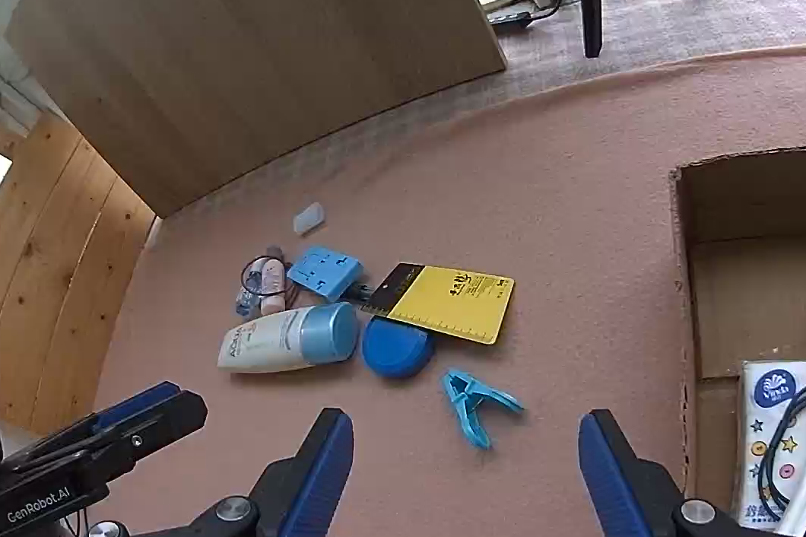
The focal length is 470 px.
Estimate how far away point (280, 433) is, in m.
0.314
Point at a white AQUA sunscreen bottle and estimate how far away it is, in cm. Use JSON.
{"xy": [286, 342], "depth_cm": 30.9}
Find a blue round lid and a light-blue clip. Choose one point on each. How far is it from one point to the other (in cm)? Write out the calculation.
Blue round lid: at (398, 348), depth ≈ 28.3 cm
Light-blue clip: at (470, 398), depth ≈ 25.1 cm
Gap in the image plane ≈ 5.0 cm
Depth gap = 28.3 − 25.1 = 3.2 cm
Distance = √(gap in the image plane² + depth gap²) = √(5.0² + 3.2²) = 5.9 cm
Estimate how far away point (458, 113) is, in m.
0.381
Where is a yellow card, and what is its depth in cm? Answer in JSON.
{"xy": [451, 303], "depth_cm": 28.6}
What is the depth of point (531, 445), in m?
0.236
